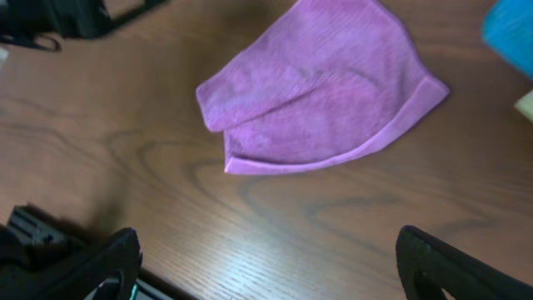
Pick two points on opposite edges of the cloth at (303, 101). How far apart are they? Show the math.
Actual size: about 28.8 cm
Edge pixels: (226, 156), (404, 29)
Size in pixels = sqrt((404 - 226)^2 + (156 - 29)^2) = 219 px
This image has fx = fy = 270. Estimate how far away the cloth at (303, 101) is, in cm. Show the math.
Depth = focal length * actual size / size in pixels = 270 * 28.8 / 219 = 35.5 cm
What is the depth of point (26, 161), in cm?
57.2
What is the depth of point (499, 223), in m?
0.268
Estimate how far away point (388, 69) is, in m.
0.345
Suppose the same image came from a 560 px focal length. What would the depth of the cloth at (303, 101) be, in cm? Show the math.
Depth = focal length * actual size / size in pixels = 560 * 28.8 / 219 = 73.6 cm
